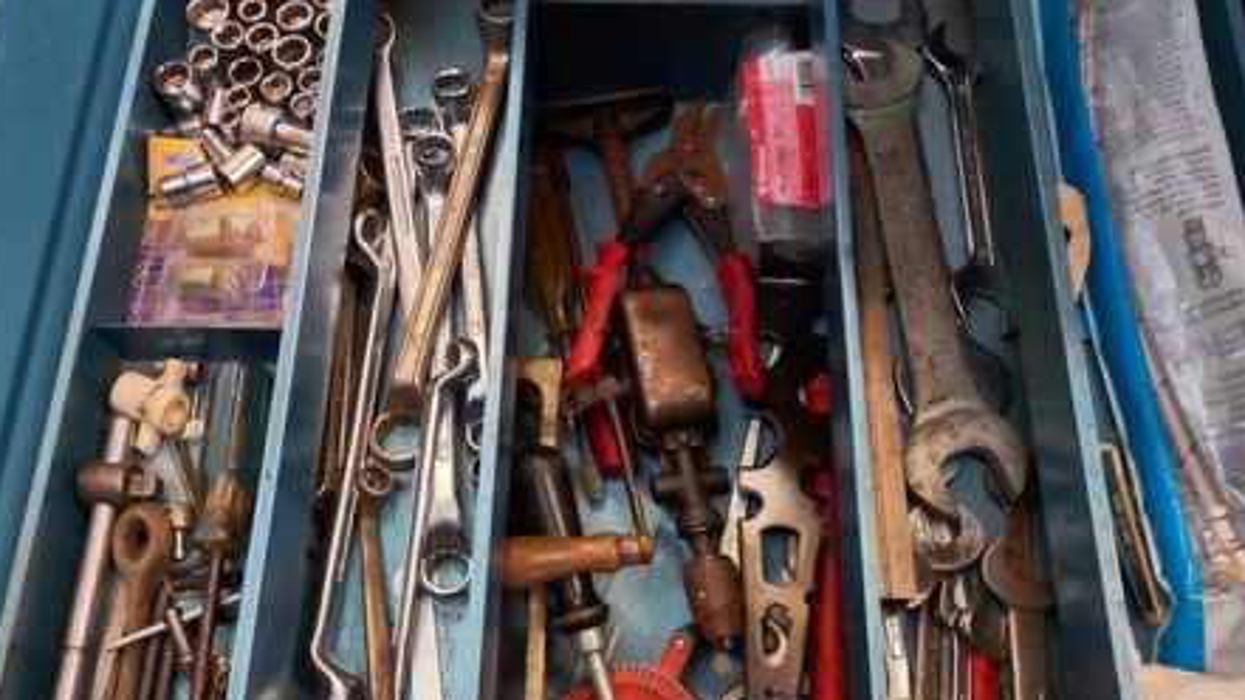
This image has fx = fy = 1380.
Let me know whether the screwdriver with wooden handle @ column 566, row 300 exceeds 1 centimetre in width. Yes or no? Yes
Let me know whether the pliers exceeds 20 centimetres in width. Yes or no? No
Which is larger in absolute terms, the open-end wrench @ column 924, row 289 or the screwdriver with wooden handle @ column 566, row 300? The open-end wrench
